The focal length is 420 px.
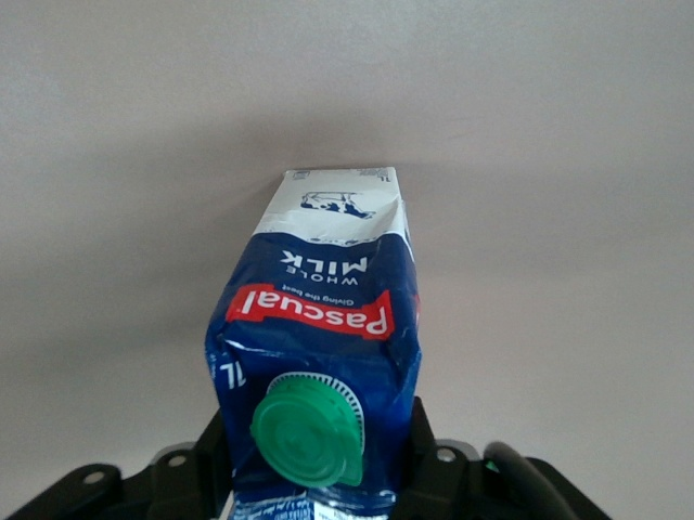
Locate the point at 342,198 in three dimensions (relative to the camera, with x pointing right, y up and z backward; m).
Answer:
(-0.004, 0.034, -0.227)

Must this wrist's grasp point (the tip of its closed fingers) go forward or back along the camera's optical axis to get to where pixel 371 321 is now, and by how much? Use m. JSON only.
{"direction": "back", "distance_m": 0.029}

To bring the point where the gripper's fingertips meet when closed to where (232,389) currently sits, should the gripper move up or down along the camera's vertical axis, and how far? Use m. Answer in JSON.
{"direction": "up", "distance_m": 0.022}

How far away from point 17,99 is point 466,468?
32.7 centimetres

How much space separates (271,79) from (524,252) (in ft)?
0.722

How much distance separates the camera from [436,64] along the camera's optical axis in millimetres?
264

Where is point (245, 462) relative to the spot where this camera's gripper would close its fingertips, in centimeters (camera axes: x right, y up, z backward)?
(-2.1, -0.1, 3.7)

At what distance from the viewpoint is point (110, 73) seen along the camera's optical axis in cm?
26.0

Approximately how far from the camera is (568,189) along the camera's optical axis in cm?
30.0

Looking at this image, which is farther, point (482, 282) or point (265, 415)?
point (482, 282)

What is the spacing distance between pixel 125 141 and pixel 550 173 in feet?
0.959

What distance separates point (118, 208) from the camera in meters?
0.295

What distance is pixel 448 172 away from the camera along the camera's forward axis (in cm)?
29.3

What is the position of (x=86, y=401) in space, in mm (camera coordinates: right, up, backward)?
(-231, -123, -364)

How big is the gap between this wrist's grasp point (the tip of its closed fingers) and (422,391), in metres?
0.228

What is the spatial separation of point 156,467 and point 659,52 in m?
0.349

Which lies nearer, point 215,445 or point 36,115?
point 215,445

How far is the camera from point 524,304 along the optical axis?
339 millimetres

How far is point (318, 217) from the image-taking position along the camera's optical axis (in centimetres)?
20.7

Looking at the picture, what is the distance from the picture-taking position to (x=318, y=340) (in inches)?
4.91

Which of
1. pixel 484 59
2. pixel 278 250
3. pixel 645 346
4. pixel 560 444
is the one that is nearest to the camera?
pixel 278 250

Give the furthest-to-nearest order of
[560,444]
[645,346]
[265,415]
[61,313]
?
[560,444], [645,346], [61,313], [265,415]

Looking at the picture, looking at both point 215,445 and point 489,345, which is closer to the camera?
point 215,445

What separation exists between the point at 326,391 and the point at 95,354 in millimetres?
312

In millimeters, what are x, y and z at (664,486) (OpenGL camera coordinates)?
(329, -236, -436)

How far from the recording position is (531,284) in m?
0.332

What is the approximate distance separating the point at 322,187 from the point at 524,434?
1.039ft
